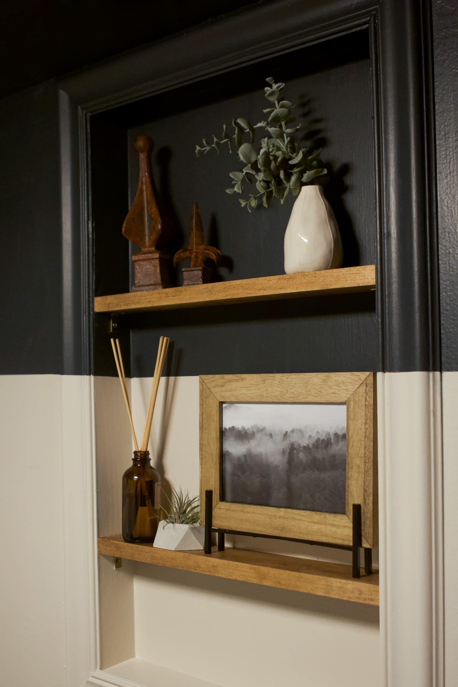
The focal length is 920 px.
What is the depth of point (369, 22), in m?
1.167
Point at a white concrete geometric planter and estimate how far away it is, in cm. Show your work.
Pixel: (179, 536)
Opposite edges: (155, 536), (204, 537)
Apparent size = √((204 − 155)² + (537 − 536)²) = 49 px
Physical size ≈ 7.0 cm
Depth = focal length × physical size / apparent size = 920 × 7.0 / 49 = 131.4 cm
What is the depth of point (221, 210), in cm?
140.2
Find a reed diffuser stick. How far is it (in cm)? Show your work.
Pixel: (155, 389)
Opposite edges: (143, 449), (165, 336)
Apparent size = √((165 − 143)² + (449 − 336)²) = 115 px
Physical size ≈ 17.6 cm
Depth = focal length × physical size / apparent size = 920 × 17.6 / 115 = 140.8 cm
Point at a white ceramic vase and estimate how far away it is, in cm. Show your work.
Pixel: (312, 234)
Opposite edges: (312, 186), (312, 271)
Apparent size = 271 − 186 = 85 px
Physical size ≈ 11.3 cm
Depth = focal length × physical size / apparent size = 920 × 11.3 / 85 = 122.3 cm
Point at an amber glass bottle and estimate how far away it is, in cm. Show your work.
Pixel: (140, 499)
Opposite edges: (139, 543), (142, 450)
Apparent size = √((142 − 139)² + (543 − 450)²) = 93 px
Physical size ≈ 13.8 cm
Depth = focal length × physical size / apparent size = 920 × 13.8 / 93 = 136.5 cm
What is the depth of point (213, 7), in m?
1.269
